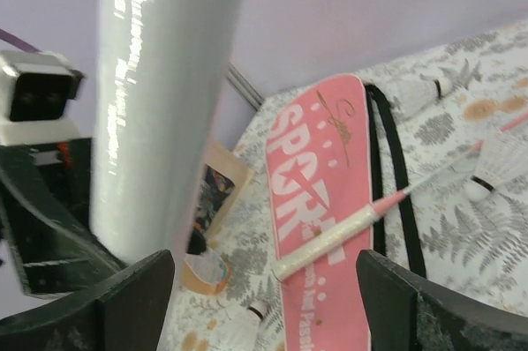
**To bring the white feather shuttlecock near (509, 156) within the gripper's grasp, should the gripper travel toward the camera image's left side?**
no

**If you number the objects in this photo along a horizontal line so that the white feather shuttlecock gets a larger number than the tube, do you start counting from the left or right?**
left

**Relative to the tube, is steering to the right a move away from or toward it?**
away from

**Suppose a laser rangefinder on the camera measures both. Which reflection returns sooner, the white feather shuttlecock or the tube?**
the tube

